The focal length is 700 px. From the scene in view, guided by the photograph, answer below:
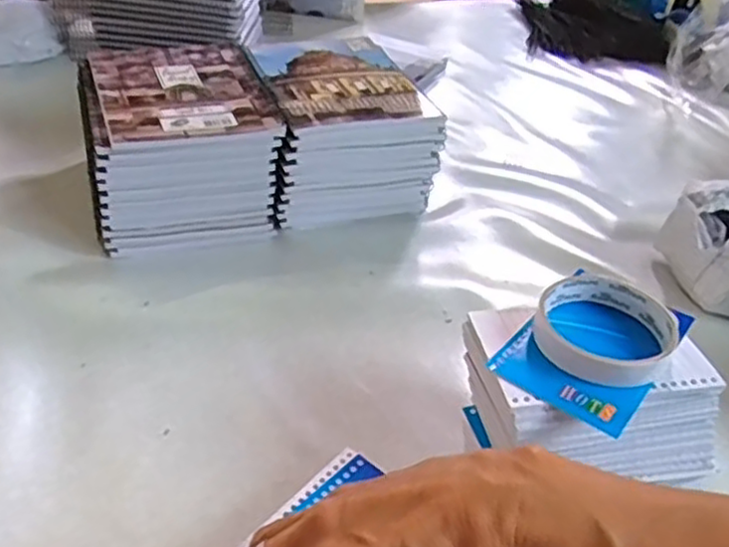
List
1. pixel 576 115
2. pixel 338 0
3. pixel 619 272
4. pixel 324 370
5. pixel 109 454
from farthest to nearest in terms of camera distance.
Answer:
1. pixel 338 0
2. pixel 576 115
3. pixel 619 272
4. pixel 324 370
5. pixel 109 454

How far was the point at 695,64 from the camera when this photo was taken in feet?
3.56

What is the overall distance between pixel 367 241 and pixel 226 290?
0.491 feet

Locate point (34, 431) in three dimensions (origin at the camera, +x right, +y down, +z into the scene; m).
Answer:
(-0.223, 0.107, 0.475)

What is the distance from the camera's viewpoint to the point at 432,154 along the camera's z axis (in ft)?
2.25

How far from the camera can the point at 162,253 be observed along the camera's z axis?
25.75 inches

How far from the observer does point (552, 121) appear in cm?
101.5

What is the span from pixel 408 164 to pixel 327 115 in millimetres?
97

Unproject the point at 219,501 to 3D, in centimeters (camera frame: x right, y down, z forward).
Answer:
(-9.3, 14.7, 45.3)

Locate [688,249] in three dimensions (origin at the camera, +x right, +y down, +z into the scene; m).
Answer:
(0.291, -0.022, 0.631)

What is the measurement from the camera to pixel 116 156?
584mm

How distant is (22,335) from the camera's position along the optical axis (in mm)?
542

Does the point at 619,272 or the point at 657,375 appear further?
the point at 619,272

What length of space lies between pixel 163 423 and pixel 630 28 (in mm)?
992

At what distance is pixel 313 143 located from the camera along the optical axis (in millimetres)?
635

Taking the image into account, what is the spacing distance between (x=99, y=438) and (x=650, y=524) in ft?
1.17

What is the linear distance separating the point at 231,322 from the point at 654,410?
33.5 cm

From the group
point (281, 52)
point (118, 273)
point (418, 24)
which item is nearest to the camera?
point (118, 273)

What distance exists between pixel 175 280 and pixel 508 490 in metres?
0.41

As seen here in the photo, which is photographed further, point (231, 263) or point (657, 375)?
point (231, 263)

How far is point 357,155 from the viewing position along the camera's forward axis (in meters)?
0.66

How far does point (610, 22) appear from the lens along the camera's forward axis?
115.9 centimetres

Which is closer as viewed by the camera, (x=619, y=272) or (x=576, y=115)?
(x=619, y=272)
